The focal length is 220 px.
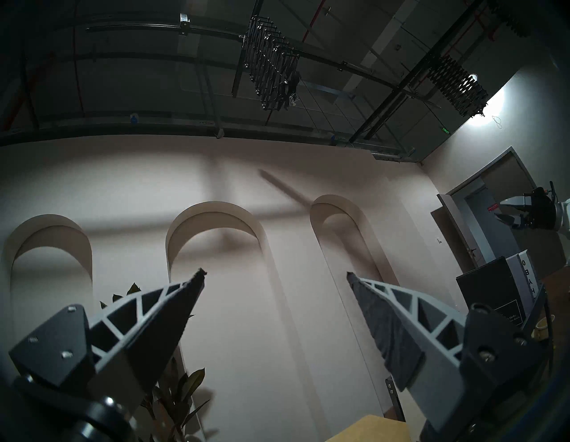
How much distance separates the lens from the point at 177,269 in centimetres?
163.8

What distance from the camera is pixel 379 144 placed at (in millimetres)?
3736

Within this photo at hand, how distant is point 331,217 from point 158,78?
3304mm

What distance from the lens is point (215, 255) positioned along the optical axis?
5.917 feet

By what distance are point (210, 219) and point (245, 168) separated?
24.04 inches

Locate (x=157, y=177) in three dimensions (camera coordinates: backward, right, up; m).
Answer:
(-1.740, -1.027, 0.357)

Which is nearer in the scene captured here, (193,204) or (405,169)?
(193,204)

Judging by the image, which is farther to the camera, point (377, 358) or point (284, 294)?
point (377, 358)

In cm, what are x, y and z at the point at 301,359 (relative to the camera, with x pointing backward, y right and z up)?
(-152.3, 16.0, -103.7)

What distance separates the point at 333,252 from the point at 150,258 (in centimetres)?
170.0

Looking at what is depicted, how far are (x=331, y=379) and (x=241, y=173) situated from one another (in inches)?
74.90

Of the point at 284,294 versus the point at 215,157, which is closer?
the point at 284,294

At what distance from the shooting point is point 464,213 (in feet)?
16.802

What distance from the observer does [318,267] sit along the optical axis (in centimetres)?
189.2

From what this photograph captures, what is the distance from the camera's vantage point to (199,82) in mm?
3180

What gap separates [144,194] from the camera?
5.329 ft

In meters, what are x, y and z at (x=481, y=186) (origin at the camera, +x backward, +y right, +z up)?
(-4.580, 4.984, 0.810)

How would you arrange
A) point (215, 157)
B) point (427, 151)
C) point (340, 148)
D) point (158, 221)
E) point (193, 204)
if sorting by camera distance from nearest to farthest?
point (158, 221) < point (193, 204) < point (215, 157) < point (340, 148) < point (427, 151)

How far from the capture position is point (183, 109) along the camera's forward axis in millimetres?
3555

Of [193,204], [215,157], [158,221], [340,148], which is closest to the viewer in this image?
[158,221]

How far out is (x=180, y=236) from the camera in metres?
1.771

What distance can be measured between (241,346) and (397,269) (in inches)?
69.15

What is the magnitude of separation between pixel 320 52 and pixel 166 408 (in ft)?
12.963
